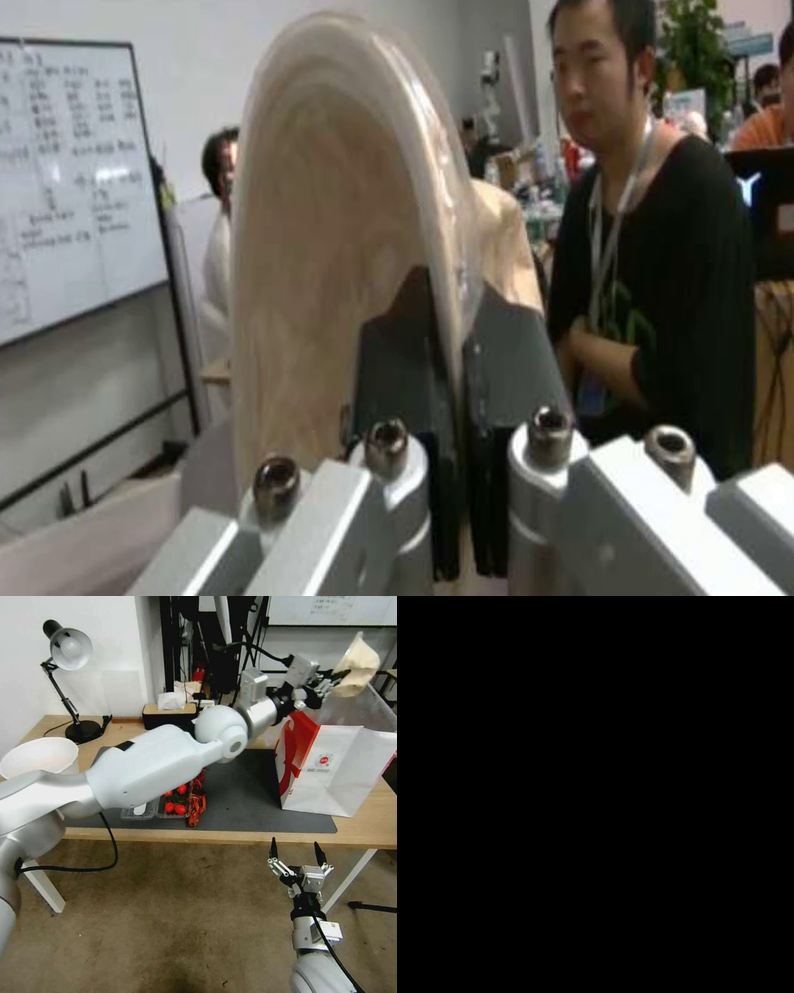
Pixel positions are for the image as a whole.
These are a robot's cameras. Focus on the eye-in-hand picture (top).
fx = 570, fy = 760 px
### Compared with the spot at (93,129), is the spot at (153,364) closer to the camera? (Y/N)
N

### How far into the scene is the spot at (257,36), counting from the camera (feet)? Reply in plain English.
Looks like 11.2 ft.

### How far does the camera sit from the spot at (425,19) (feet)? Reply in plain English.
That's 17.5 ft.

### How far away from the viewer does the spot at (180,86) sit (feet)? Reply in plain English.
That's 9.6 ft.

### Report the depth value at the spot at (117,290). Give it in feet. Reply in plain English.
The depth is 8.4 ft.

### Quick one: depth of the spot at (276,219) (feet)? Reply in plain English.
Maybe 0.6 ft.

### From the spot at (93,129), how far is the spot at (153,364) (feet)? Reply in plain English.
approx 3.3 ft

